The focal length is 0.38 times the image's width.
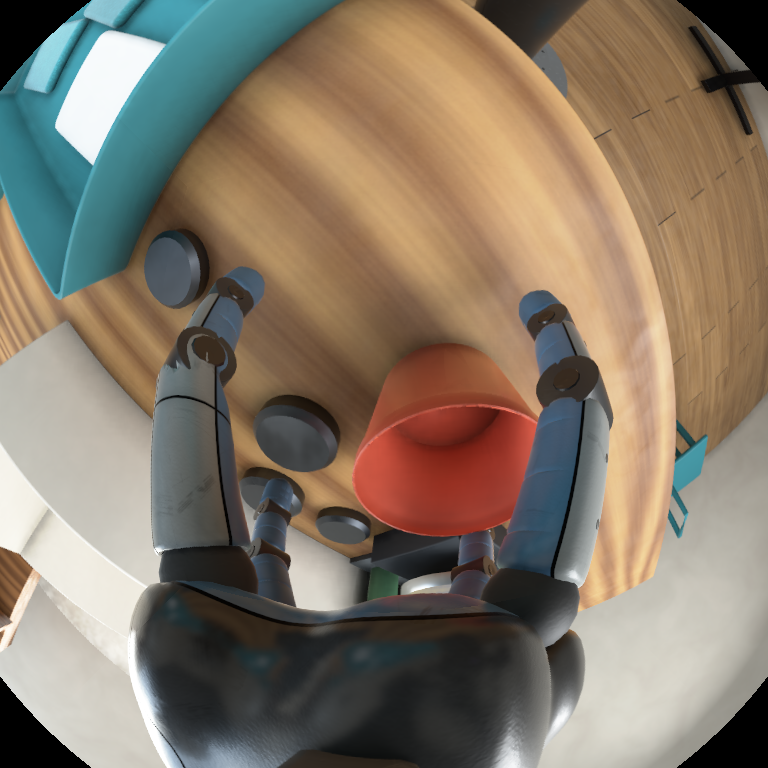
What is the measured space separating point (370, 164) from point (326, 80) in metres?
0.05

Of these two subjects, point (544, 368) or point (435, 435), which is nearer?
point (544, 368)

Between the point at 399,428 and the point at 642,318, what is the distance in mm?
174

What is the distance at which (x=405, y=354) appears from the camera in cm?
15.6

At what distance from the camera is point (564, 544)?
0.04 meters

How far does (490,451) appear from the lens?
6.44 inches

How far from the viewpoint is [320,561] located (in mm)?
267

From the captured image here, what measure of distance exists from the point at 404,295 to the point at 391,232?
0.104ft

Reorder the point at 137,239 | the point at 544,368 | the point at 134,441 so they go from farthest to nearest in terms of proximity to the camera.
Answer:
the point at 134,441
the point at 137,239
the point at 544,368

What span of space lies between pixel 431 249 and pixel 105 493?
277 mm

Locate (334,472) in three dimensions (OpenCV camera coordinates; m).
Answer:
(-0.038, 0.068, 0.213)

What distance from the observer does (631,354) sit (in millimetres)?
140

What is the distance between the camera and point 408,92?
3.28 inches

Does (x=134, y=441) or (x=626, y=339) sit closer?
(x=626, y=339)

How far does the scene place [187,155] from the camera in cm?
9.8

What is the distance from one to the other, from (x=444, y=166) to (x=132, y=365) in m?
0.26

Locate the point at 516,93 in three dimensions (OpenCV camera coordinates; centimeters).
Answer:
(6.2, -13.5, 7.6)

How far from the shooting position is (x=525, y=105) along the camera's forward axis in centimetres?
7.9

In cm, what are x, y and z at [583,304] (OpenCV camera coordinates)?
(10.9, -4.3, 12.9)

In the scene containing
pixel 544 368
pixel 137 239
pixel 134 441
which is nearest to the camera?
pixel 544 368

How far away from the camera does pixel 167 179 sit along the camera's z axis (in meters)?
0.10

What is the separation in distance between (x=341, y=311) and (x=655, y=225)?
1178 mm

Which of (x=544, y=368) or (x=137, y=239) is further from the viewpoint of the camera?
(x=137, y=239)
